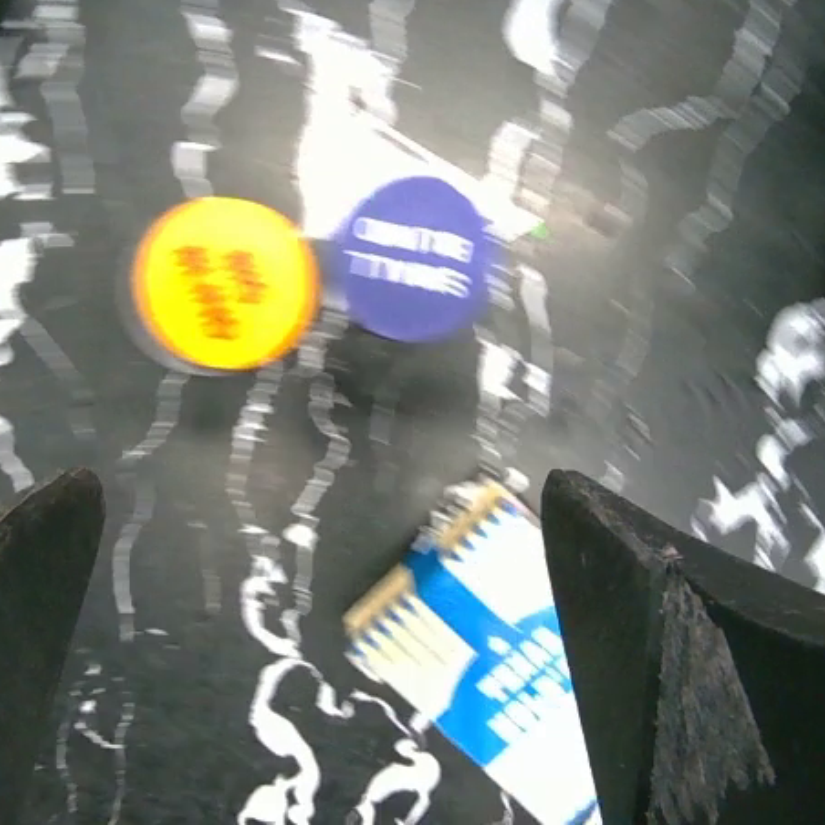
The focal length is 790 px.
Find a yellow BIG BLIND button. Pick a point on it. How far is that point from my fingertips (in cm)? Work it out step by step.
Where the fingertips would meet: at (315, 489), depth ~ 14.9 cm
Yellow BIG BLIND button: at (223, 272), depth ~ 22.6 cm
Forward = object depth - fingertip depth = 22.6 - 14.9 = 7.7 cm
Right of the fingertips ~ -3.0 cm
Down from the fingertips ~ -5.2 cm
Distance = sqrt(forward**2 + right**2 + down**2) = sqrt(7.7**2 + (-3.0)**2 + (-5.2)**2) = 9.8 cm
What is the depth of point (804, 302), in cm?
23.7
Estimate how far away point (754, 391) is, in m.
0.242
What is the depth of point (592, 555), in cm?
11.8
